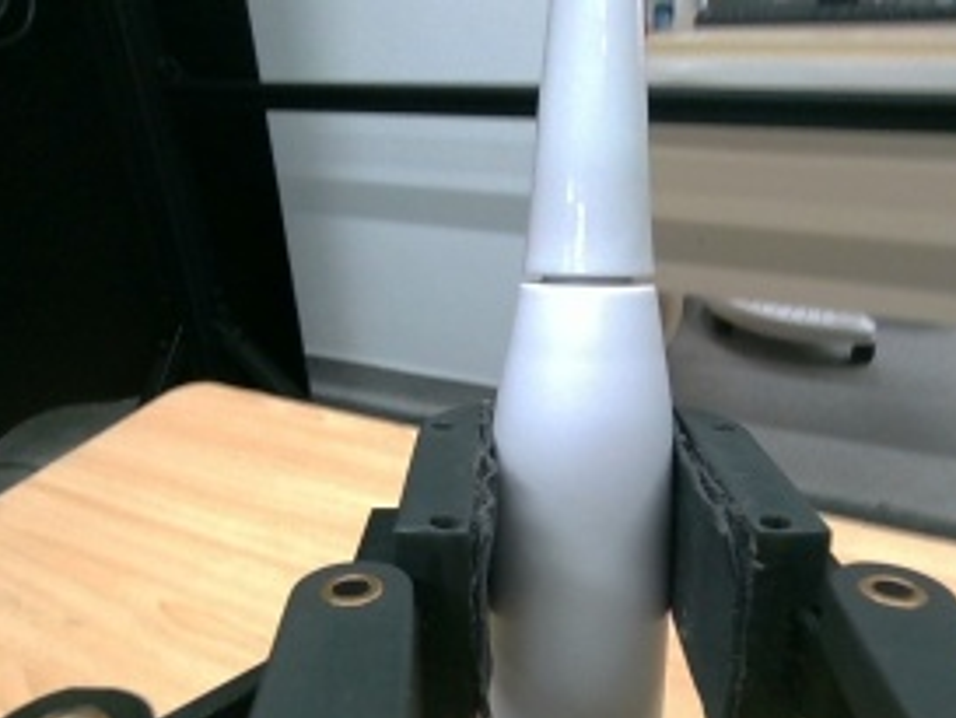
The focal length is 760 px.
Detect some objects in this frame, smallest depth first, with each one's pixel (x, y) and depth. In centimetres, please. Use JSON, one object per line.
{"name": "round metal object", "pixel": [887, 590], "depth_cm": 8.8}
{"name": "round metal object", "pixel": [351, 590], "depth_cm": 8.9}

